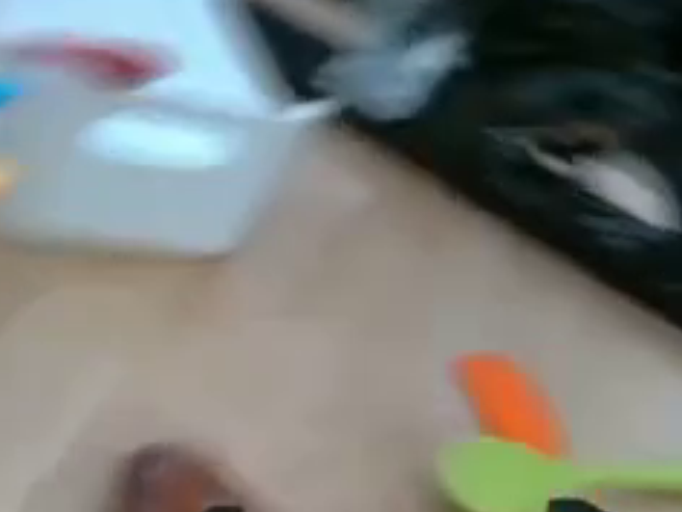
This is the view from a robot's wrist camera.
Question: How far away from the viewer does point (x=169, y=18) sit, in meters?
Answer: About 0.517 meters

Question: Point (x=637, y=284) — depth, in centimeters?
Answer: About 57.6 centimeters

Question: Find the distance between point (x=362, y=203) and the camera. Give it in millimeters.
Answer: About 525 millimeters

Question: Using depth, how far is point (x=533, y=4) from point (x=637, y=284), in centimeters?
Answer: About 17.8 centimeters

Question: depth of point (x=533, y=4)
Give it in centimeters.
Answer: About 52.1 centimeters

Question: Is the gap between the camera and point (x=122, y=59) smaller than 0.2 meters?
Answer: No

